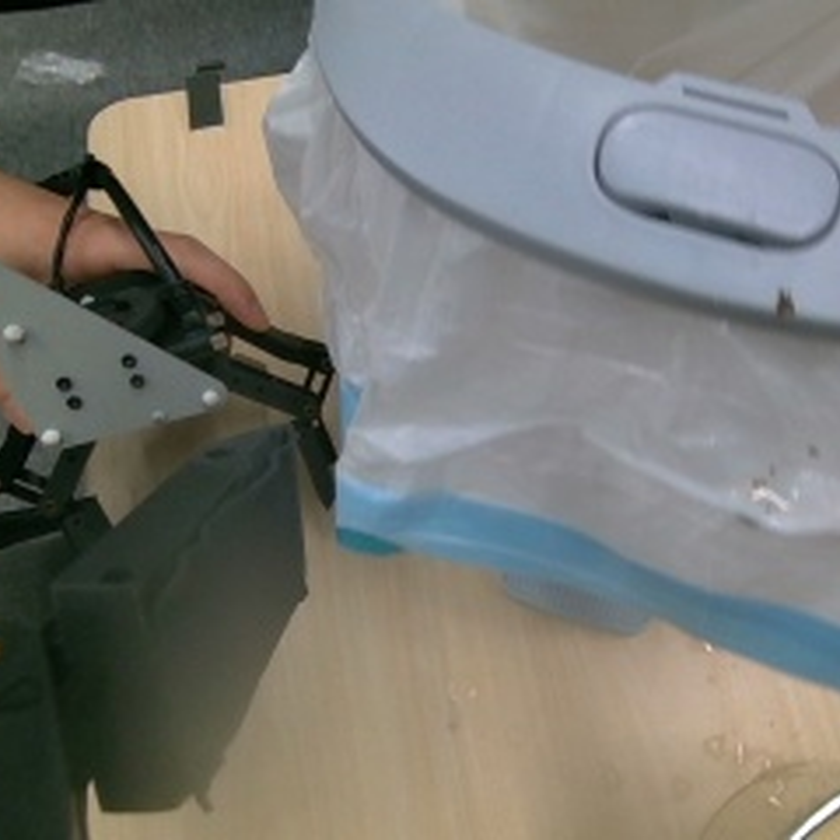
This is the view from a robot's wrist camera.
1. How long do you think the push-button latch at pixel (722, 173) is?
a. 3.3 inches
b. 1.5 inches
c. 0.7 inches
b
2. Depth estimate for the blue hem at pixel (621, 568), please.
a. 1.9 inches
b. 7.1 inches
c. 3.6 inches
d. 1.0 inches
b
